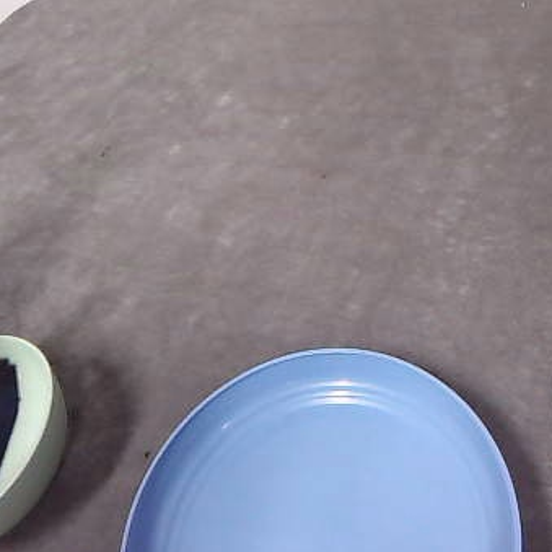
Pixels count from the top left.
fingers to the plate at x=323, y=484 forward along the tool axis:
8.2 in.
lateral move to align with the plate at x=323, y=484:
0.7 in to the right.
